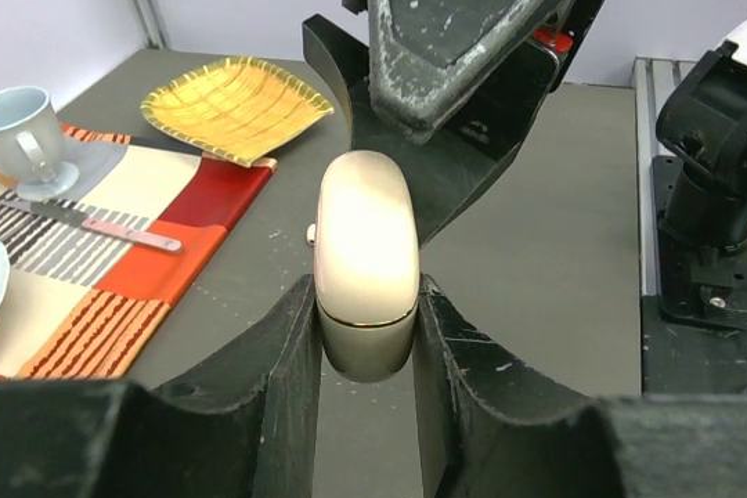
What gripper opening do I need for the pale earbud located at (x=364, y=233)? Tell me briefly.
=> Close to 2.1 centimetres.
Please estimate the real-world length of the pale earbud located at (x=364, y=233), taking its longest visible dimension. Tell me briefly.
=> around 5.3 centimetres
